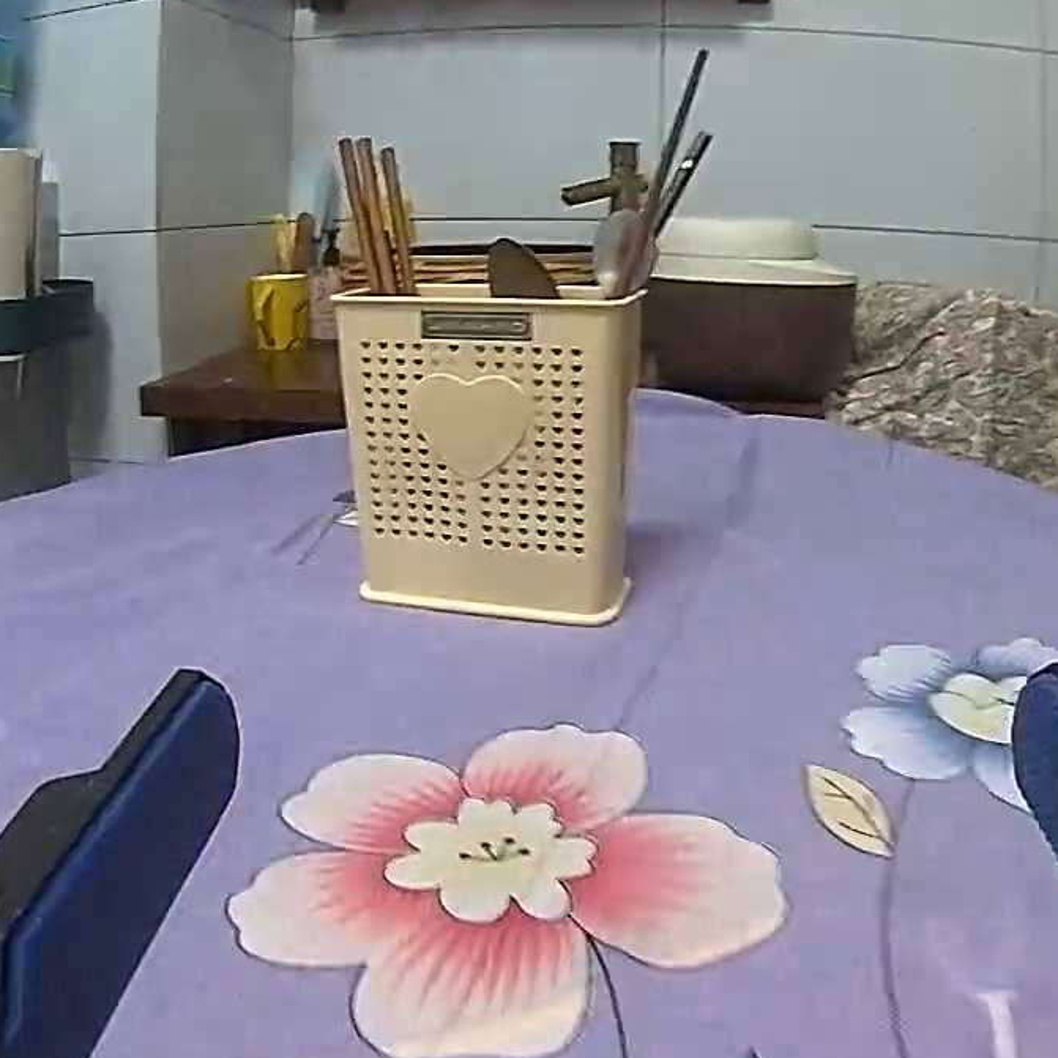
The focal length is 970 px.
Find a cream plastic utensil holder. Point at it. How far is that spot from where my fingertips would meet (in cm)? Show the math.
Where the fingertips would meet: pixel (633, 663), depth: about 12.9 cm
Cream plastic utensil holder: pixel (486, 413), depth: about 44.2 cm
Ahead = object depth - fingertip depth = 44.2 - 12.9 = 31.3 cm
Right of the fingertips: about -6.5 cm
Down from the fingertips: about -2.8 cm
Total distance = sqrt(ahead^2 + right^2 + down^2) = sqrt(31.3^2 + (-6.5)^2 + (-2.8)^2) = 32.1 cm
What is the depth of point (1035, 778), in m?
0.10
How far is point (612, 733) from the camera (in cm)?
35.8
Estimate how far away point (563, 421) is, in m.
0.44
